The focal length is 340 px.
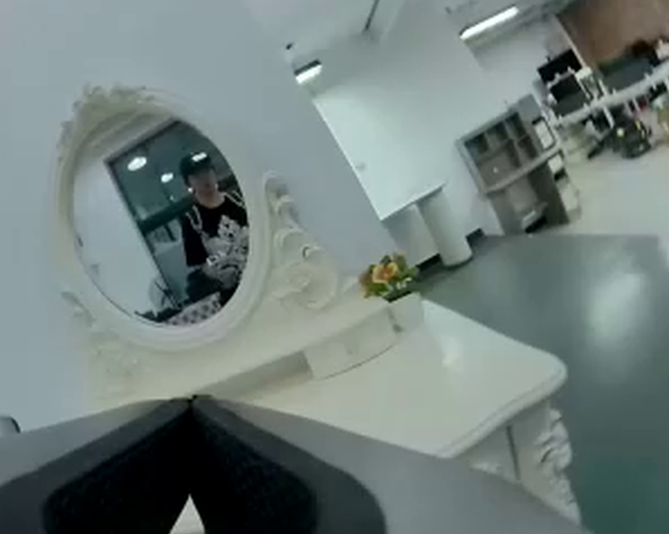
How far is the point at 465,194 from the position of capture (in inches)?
146.43

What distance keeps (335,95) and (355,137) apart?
1.652 ft

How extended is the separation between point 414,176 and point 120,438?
12.266ft

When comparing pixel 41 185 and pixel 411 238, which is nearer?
pixel 41 185

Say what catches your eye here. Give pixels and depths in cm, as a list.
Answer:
- table [459,373]: 49.9 cm

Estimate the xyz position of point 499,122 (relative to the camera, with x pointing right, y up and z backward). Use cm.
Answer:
(191.0, 150.9, -372.8)

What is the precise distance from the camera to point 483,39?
3881 millimetres

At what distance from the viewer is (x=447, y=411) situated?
1.402ft

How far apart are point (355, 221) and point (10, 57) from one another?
104.4cm

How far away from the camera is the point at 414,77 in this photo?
11.706 ft

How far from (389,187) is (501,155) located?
1367mm

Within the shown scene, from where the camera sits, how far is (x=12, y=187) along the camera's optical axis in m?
0.559

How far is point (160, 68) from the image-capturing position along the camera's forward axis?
65.2cm

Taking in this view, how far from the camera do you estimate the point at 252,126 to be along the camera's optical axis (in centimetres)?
72.1

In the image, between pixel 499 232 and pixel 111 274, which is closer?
pixel 111 274

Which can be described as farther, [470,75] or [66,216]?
[470,75]

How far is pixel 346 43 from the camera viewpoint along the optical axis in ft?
11.059

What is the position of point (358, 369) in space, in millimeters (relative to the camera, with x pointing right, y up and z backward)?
(48, -187, -652)
